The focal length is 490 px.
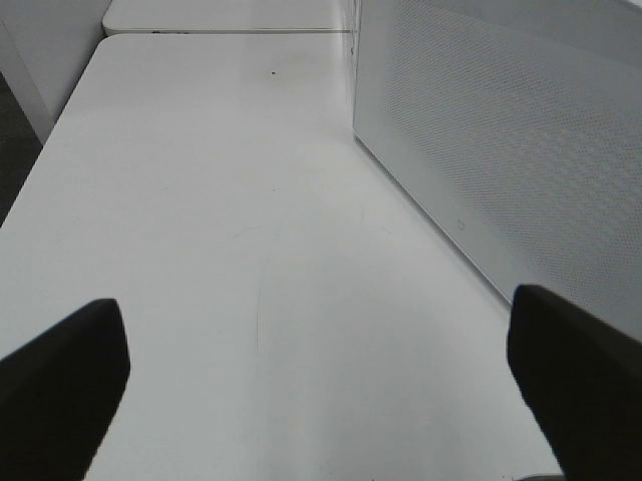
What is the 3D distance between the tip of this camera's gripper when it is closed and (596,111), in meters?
0.22

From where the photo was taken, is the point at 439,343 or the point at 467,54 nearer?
the point at 467,54

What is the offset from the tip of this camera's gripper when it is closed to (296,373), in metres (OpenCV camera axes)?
(-0.017, 0.086, 0.258)

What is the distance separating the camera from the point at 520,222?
353mm

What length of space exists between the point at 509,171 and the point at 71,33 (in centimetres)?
55.6

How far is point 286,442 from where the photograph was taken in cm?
34.7

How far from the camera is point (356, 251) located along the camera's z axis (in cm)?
45.5

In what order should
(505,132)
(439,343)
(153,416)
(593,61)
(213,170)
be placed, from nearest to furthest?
(593,61) < (505,132) < (153,416) < (439,343) < (213,170)

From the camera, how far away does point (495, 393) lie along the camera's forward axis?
37.0cm

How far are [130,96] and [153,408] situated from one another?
392 mm

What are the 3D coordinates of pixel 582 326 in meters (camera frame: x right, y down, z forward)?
(0.051, 0.021, 0.096)

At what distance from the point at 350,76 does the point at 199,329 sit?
382 mm

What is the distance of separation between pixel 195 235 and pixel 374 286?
6.85 inches

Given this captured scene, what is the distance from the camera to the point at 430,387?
372 millimetres

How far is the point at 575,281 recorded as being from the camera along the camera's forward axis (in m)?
0.33

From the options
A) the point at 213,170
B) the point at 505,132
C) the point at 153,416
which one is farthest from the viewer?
the point at 213,170

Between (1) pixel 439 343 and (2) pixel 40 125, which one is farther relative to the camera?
(2) pixel 40 125

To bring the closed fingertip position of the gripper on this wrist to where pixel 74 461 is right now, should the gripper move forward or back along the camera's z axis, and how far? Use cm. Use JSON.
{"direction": "back", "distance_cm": 2.3}

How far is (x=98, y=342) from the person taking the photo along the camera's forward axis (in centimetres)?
10.7

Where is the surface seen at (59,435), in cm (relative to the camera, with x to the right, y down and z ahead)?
(-4.8, 4.0, 9.3)

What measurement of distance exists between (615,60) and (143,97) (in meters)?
0.51

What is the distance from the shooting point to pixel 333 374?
0.38 meters

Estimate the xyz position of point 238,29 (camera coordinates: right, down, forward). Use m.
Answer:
(-0.115, -0.268, 0.705)

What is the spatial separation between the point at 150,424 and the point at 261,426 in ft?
0.26

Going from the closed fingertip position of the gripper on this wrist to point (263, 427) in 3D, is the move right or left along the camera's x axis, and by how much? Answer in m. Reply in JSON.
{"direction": "left", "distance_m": 0.039}

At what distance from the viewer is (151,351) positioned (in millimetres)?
391

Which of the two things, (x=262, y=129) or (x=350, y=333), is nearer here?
(x=350, y=333)
